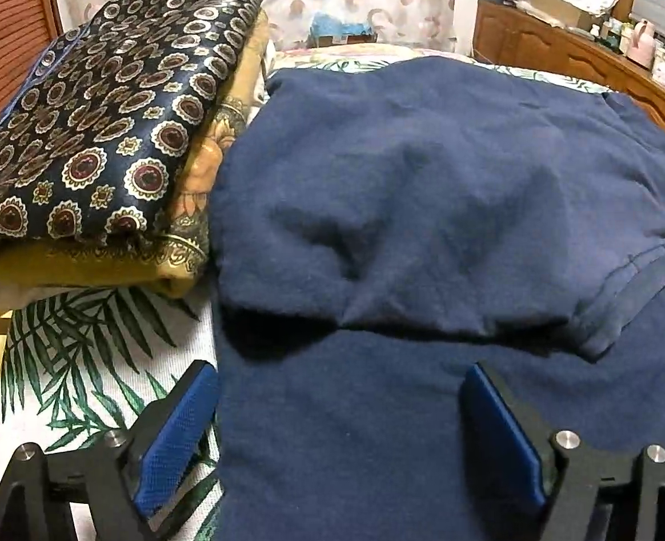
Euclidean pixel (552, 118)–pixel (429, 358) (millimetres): 217
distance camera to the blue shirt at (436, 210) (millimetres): 127
